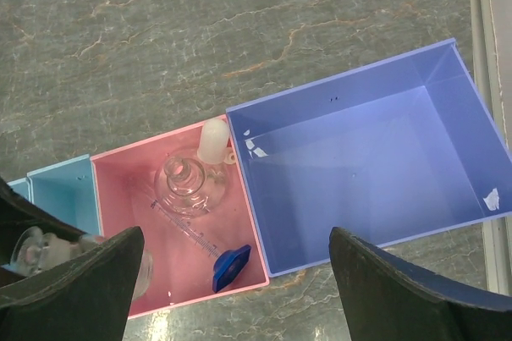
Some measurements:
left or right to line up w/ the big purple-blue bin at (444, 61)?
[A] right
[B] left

[A]

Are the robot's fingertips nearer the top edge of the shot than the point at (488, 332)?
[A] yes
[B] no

[A]

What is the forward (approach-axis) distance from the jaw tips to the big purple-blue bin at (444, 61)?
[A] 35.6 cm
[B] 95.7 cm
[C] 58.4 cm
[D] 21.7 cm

[D]

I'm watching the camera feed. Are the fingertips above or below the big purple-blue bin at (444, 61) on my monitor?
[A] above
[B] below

[B]

